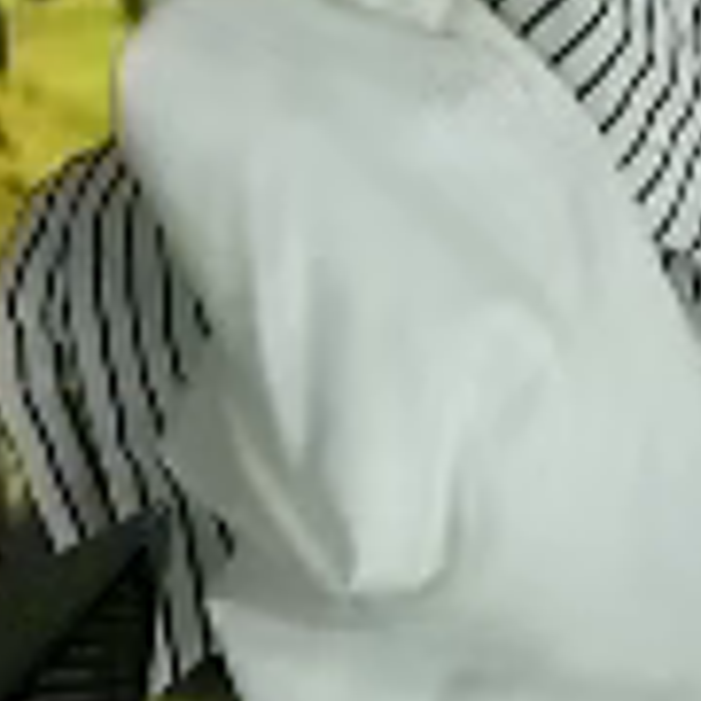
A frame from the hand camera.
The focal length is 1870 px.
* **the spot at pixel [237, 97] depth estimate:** 0.24 meters.
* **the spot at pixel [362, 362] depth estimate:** 0.24 meters.
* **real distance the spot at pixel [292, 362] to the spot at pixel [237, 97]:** 0.04 meters.
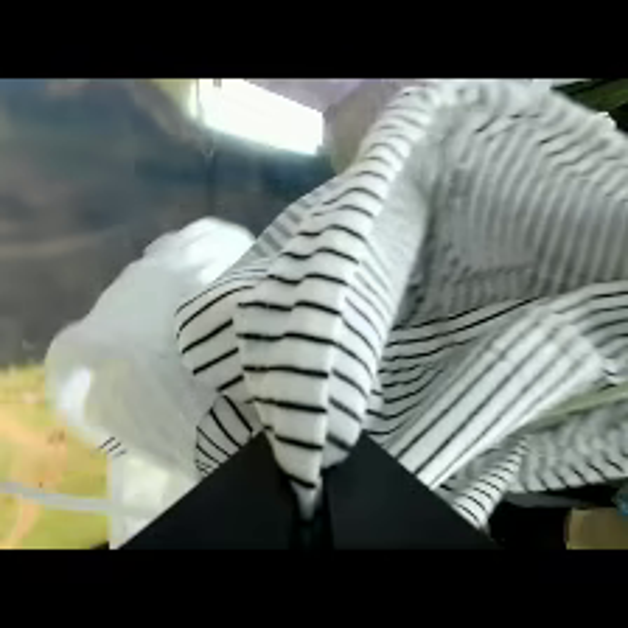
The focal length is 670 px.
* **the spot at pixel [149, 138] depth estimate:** 0.43 meters.
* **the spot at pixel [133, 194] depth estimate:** 0.42 meters.
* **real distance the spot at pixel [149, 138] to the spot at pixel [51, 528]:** 0.25 meters.
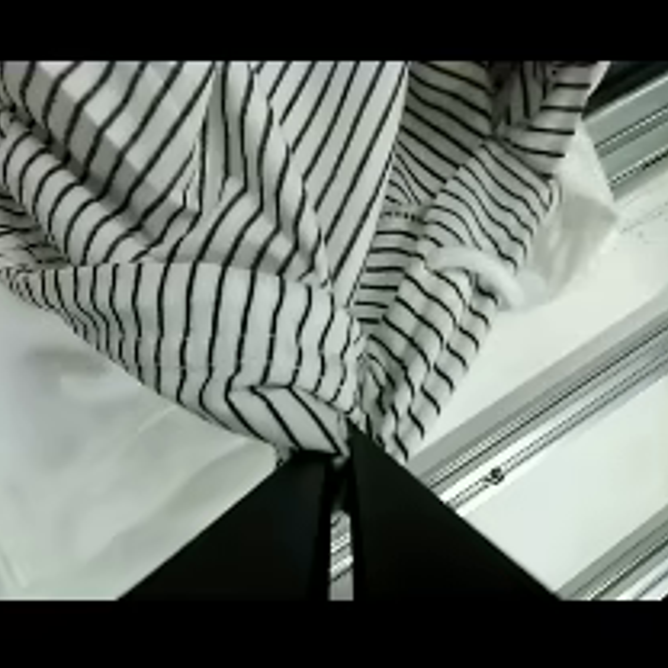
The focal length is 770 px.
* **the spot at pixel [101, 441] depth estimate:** 0.29 meters.
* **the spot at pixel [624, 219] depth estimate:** 0.38 meters.
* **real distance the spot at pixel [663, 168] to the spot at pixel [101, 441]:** 0.29 meters.
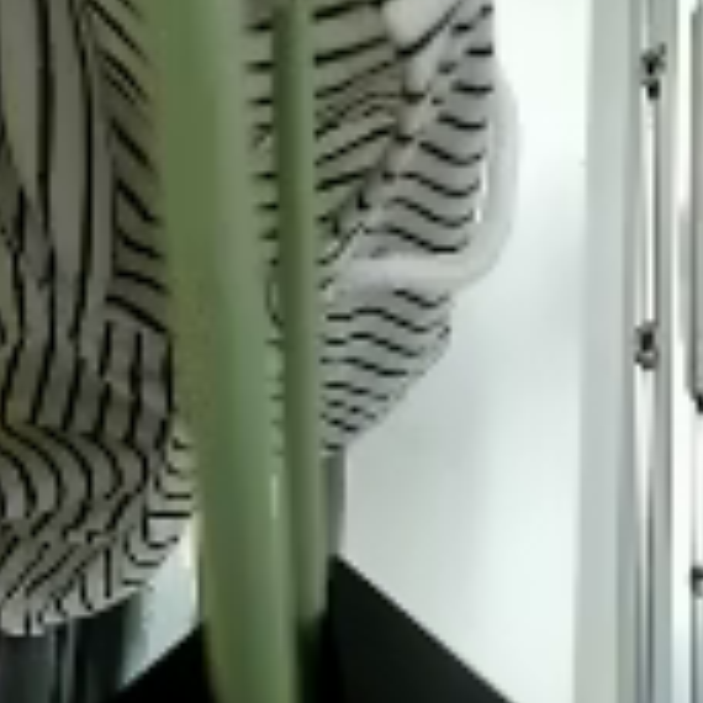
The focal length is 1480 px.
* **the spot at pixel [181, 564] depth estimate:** 0.30 meters.
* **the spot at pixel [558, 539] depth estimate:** 0.34 meters.
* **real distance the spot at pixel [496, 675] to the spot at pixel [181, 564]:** 0.08 meters.
